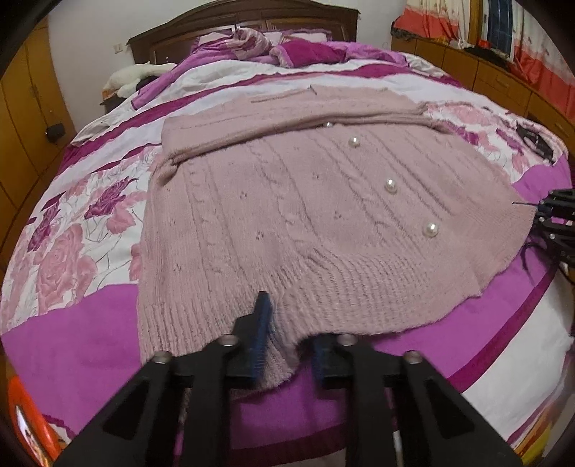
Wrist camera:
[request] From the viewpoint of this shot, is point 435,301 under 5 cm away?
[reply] No
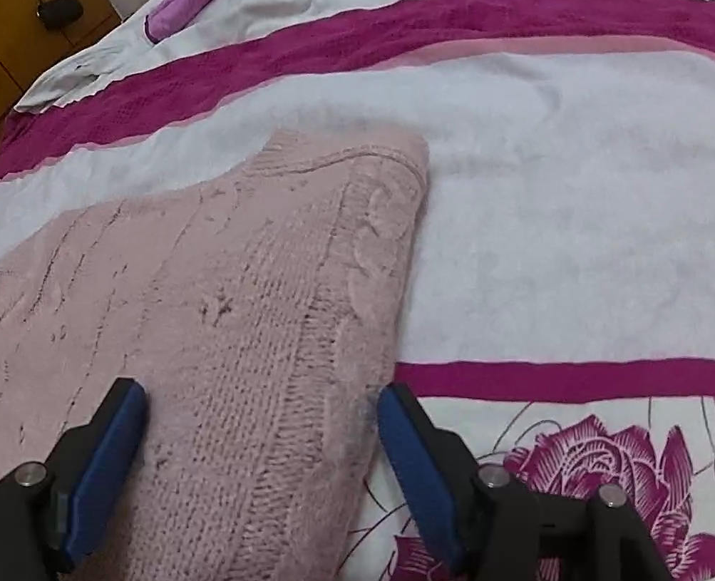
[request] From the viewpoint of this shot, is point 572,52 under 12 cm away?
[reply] No
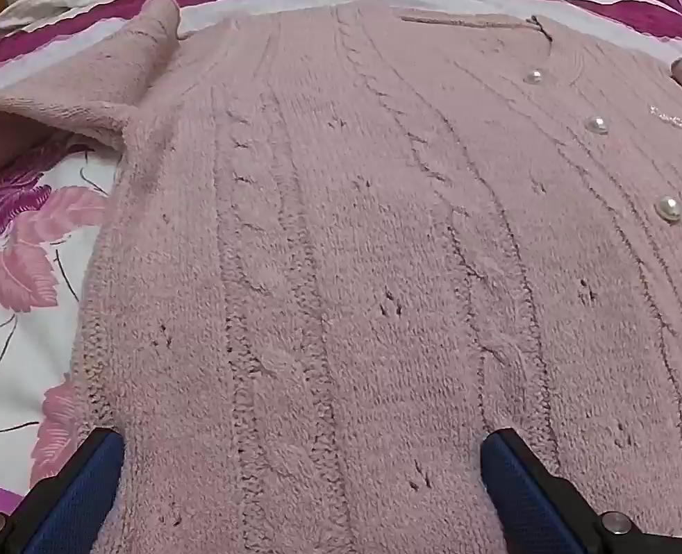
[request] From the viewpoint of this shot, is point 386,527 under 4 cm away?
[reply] No
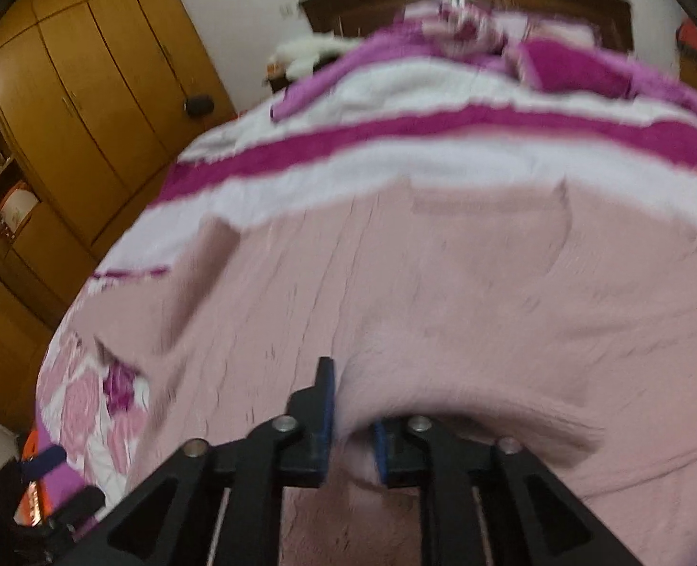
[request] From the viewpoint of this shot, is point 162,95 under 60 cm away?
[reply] No
